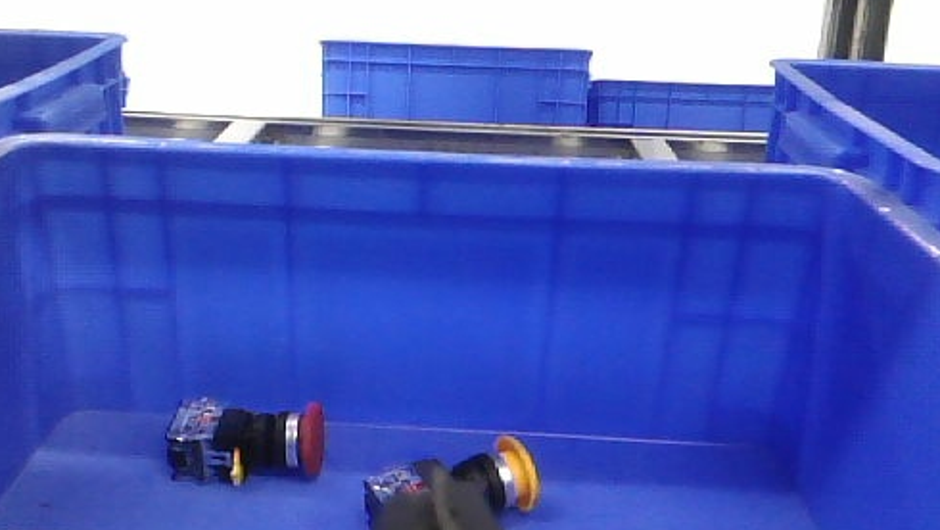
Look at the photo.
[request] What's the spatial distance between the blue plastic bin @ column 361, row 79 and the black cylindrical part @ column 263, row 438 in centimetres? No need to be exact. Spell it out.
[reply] One hundred eleven centimetres
